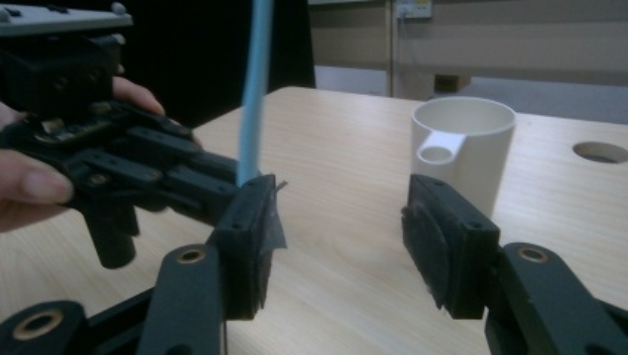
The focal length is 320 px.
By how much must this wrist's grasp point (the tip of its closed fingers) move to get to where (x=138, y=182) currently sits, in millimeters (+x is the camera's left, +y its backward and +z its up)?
(89, -35, 4)

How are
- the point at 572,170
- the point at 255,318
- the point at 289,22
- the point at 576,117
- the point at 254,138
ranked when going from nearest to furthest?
the point at 254,138 < the point at 255,318 < the point at 572,170 < the point at 289,22 < the point at 576,117

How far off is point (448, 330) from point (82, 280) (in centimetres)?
30.8

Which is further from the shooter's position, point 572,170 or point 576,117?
point 576,117

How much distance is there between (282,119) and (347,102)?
0.396ft

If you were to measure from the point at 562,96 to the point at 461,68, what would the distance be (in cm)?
91.0

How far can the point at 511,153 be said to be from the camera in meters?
0.37

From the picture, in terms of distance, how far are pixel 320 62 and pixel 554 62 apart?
117.4 centimetres

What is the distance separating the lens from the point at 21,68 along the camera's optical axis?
0.14m

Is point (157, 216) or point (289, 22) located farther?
point (289, 22)

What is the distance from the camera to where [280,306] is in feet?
0.79

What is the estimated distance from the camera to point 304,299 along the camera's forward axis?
0.24 metres

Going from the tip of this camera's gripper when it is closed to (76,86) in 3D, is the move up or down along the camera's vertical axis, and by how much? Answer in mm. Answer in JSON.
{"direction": "up", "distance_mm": 52}

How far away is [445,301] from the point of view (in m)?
0.08

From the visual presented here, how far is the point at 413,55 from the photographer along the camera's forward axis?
1.63 metres

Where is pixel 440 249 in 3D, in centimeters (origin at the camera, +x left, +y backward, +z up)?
(-3.1, -7.8, -1.8)

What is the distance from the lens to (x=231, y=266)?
0.229ft

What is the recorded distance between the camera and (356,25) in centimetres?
171.4

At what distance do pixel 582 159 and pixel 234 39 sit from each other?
1.15m

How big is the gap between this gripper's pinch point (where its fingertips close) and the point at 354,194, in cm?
23.3

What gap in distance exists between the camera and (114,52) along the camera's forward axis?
180 millimetres

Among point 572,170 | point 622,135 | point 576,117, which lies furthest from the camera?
point 576,117

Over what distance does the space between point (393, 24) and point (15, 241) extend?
5.418ft

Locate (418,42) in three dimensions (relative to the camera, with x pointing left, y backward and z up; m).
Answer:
(-0.517, -1.582, 0.667)

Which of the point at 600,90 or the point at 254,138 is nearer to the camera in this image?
the point at 254,138

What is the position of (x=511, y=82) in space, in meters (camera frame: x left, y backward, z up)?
(-1.391, -2.244, 0.668)

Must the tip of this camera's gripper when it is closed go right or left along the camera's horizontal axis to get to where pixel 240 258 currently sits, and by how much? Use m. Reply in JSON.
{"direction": "left", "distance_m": 0.024}
